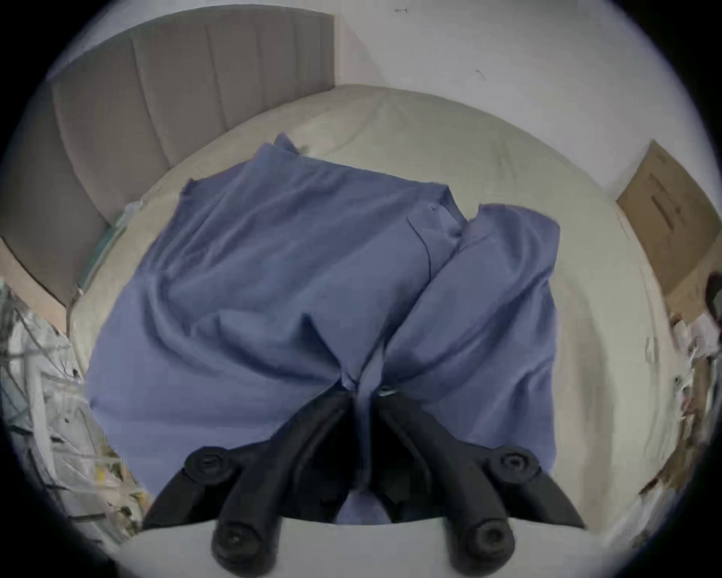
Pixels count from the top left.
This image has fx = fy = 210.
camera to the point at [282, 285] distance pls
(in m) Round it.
Approximately 0.13m
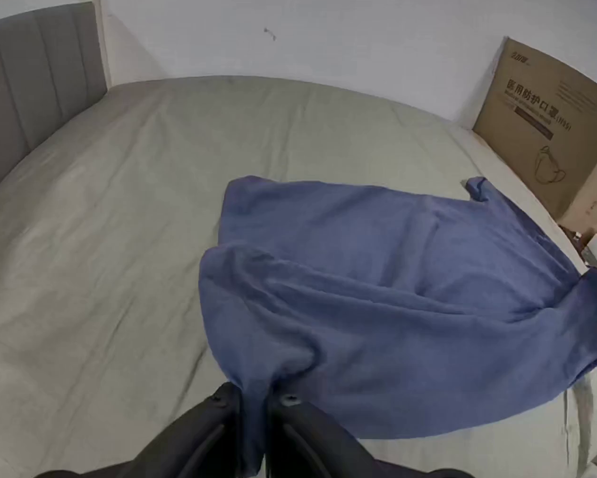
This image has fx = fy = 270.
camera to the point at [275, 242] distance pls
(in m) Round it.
Approximately 0.28m
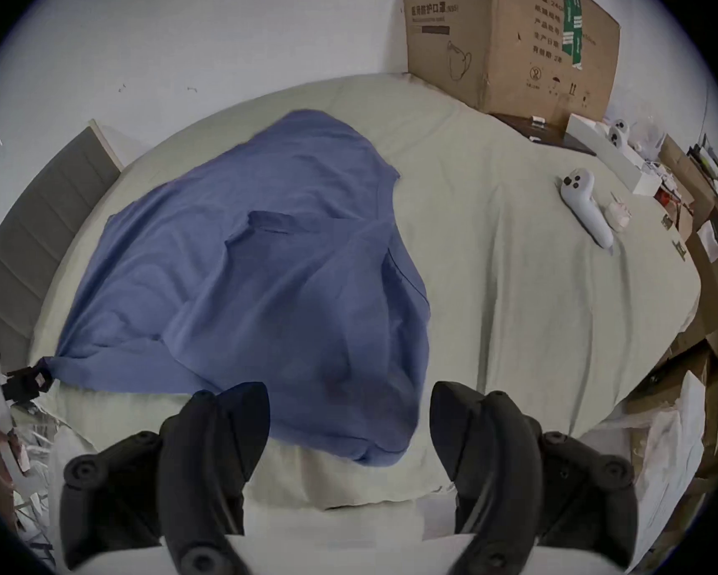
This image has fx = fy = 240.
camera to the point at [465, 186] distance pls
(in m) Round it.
Approximately 0.26m
